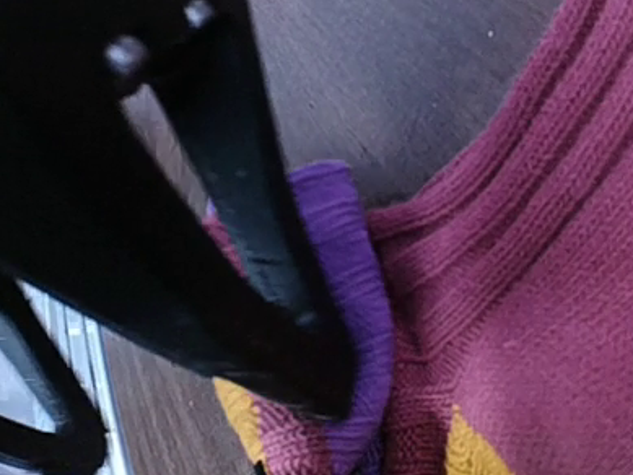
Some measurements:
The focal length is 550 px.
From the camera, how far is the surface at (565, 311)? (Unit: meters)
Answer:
The camera is 0.071 meters from the surface at (565, 311).
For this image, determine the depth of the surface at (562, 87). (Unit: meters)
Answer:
It's about 0.074 meters away.
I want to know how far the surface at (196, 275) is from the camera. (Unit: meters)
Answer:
Approximately 0.058 meters.
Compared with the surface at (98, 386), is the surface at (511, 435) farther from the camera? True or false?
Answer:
False
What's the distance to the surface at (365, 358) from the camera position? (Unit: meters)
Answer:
The camera is 0.093 meters from the surface at (365, 358).
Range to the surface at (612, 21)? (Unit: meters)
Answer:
The surface at (612, 21) sits about 0.067 meters away.
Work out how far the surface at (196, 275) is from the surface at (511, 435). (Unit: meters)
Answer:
My estimate is 0.049 meters.
